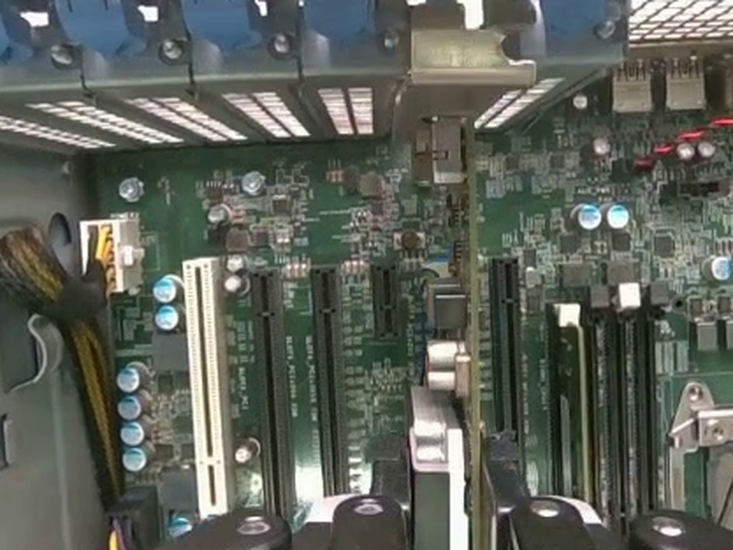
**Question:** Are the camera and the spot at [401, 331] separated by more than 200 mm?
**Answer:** yep

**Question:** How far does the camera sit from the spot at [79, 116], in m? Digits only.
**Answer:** 0.165

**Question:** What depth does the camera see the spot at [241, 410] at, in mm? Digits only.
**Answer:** 247

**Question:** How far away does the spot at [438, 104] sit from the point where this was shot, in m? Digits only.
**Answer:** 0.147

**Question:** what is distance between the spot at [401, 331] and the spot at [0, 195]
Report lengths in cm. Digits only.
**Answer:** 13.0

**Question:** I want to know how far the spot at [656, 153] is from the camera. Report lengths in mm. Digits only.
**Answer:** 212

